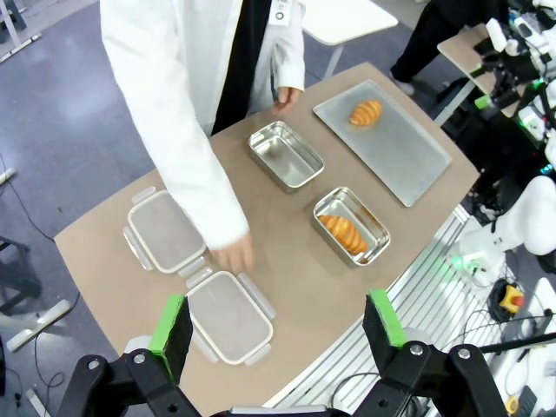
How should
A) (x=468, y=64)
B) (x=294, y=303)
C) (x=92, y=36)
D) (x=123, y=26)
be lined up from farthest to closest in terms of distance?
(x=92, y=36)
(x=468, y=64)
(x=294, y=303)
(x=123, y=26)

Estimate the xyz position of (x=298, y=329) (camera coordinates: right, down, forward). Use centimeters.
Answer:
(4.5, 25.6, 66.2)

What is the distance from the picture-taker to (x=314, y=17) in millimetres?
1167

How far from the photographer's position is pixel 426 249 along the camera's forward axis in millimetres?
960

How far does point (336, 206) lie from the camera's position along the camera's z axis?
797mm

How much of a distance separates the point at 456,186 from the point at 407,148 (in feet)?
0.686

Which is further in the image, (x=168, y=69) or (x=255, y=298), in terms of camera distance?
(x=255, y=298)

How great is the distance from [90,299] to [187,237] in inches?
10.61

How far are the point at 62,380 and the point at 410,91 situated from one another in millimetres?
3153

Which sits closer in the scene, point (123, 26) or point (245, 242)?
point (123, 26)

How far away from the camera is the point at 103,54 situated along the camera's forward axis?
2.019 m

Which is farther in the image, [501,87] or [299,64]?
[299,64]

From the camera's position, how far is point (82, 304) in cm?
133.0

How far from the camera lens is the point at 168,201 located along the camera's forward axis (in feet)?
2.364

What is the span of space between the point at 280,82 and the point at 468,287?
0.901 m

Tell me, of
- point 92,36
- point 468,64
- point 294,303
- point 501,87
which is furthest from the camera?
point 92,36

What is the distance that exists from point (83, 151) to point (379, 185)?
1710mm

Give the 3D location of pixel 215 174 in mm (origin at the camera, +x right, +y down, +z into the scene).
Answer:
(-112, -70, 554)

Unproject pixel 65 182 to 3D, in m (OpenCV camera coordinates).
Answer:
(-1.249, -0.179, 1.560)

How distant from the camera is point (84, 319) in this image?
1.305 m

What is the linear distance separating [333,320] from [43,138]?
81.37 inches

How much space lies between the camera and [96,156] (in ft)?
5.457

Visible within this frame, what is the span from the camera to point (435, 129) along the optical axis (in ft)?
3.313
